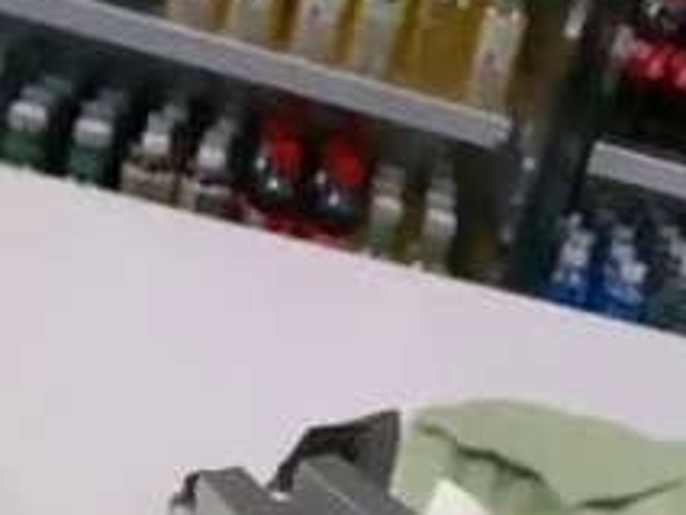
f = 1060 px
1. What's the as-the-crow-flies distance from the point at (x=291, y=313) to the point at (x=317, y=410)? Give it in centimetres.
8
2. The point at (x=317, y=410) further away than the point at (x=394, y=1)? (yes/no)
No
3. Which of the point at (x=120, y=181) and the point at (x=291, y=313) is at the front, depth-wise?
point at (x=291, y=313)
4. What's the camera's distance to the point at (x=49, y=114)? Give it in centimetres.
133
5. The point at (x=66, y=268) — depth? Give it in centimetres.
53
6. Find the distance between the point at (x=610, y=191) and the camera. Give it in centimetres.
156
